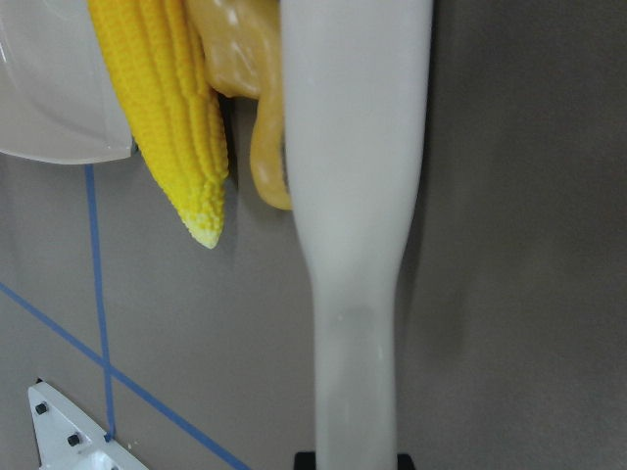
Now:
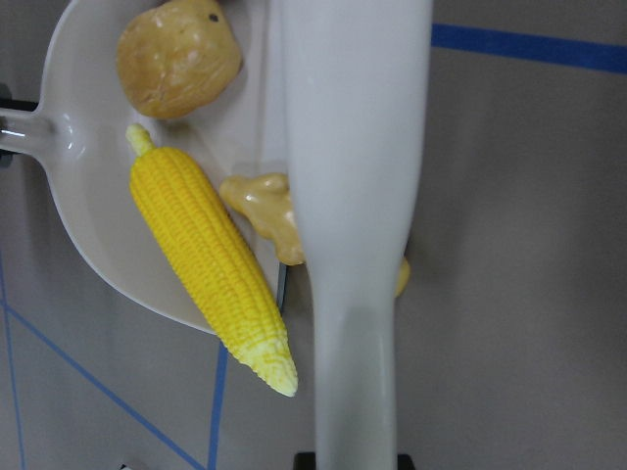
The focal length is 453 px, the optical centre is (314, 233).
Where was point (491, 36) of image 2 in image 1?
out of view
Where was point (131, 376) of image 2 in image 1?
[28, 276]
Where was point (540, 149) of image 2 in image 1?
out of view
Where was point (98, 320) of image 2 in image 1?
out of view
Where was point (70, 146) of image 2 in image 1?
out of view
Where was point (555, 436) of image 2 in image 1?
hidden
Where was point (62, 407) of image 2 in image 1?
out of view
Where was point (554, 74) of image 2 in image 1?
out of view
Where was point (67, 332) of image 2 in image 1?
out of view
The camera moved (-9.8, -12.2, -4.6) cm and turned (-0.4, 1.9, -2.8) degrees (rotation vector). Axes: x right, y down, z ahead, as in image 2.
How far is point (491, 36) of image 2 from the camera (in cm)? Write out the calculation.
In image 1: out of view, so can't triangulate
Depth ≈ 20.3 cm
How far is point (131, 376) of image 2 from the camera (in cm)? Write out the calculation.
In image 1: (28, 276)
Lens distortion: small
Corrected for the turn = (28, 276) rotated by (0.4, -1.9, 2.8) degrees = (5, 259)
Parallax in x = 5 - 131 = -126 px
Pixels from centre = 5 - 314 = -309 px
Depth = (focal length × move right - pixels from centre × move ahead) / parallax = (453 × (-9.8) - (-309) × (-4.6)) / (-126) = (-4439.4 - 1421.4) / (-126) = -5860.8 / (-126) = 46.5 cm
